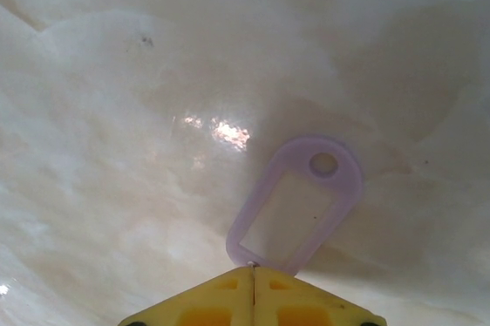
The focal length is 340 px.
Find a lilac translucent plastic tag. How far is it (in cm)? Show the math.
Location: (309, 186)
Edge pixels: (260, 180), (327, 235)
Size in the image = √((327 - 260)² + (235 - 180)²) = 87 px
Physical size ≈ 2.3 cm
Depth = focal length · physical size / size in the image = 340 · 2.3 / 87 = 9.0 cm
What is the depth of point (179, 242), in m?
0.11
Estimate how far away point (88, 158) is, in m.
0.10
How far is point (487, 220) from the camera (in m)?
0.07
